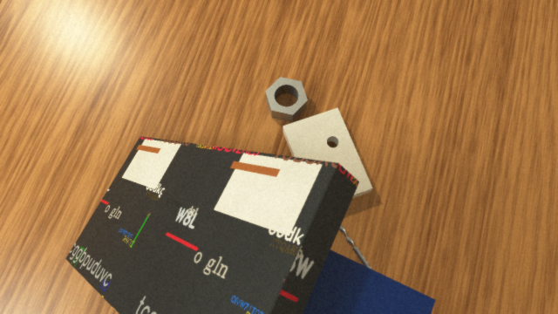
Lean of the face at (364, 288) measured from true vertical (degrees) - 90 deg
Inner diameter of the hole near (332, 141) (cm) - 1.0 cm
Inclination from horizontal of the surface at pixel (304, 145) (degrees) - 0 deg
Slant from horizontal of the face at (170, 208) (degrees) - 43 deg
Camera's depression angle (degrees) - 73 deg
